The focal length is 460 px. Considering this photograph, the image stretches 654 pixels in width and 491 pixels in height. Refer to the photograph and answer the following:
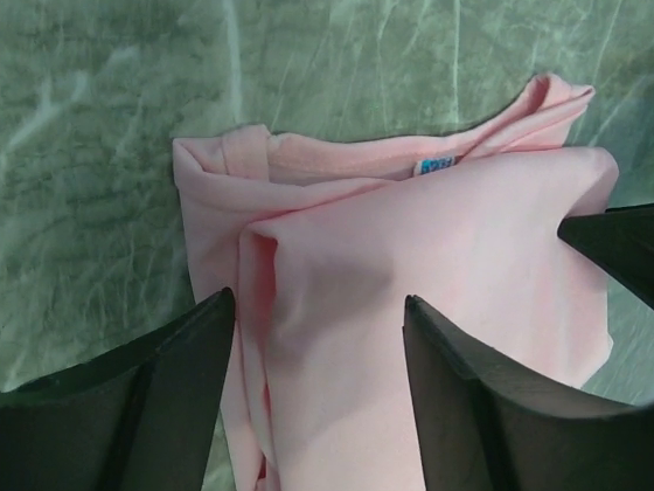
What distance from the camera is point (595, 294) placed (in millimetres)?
283

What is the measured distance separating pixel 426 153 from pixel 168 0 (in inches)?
4.66

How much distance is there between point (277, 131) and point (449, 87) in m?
0.092

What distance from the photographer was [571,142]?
0.291m

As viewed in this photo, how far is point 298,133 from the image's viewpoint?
0.549ft

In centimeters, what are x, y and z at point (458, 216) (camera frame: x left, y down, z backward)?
(-5.4, -1.2, -18.8)

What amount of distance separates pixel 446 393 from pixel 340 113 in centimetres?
11.9

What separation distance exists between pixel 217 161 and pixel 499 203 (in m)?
0.130

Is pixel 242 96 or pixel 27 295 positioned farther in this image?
pixel 242 96

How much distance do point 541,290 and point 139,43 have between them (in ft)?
0.739

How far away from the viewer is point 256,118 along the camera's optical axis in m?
0.156

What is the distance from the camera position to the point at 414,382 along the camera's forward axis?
0.418 feet

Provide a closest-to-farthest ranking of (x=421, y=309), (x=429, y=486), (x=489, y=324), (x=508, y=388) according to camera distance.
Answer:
(x=508, y=388) → (x=429, y=486) → (x=421, y=309) → (x=489, y=324)

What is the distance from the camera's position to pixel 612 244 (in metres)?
0.250

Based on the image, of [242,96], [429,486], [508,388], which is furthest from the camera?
[242,96]

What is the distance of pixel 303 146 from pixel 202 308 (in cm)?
7.1

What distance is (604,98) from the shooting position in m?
0.301

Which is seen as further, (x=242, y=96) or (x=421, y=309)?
(x=242, y=96)

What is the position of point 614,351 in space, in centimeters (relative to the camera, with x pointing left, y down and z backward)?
(-31.3, 11.5, -48.5)

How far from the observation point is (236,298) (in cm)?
15.6

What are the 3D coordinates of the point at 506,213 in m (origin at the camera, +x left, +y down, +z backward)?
(-0.085, -0.015, -0.215)

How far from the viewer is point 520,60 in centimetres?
23.3

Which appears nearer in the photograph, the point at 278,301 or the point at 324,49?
the point at 278,301
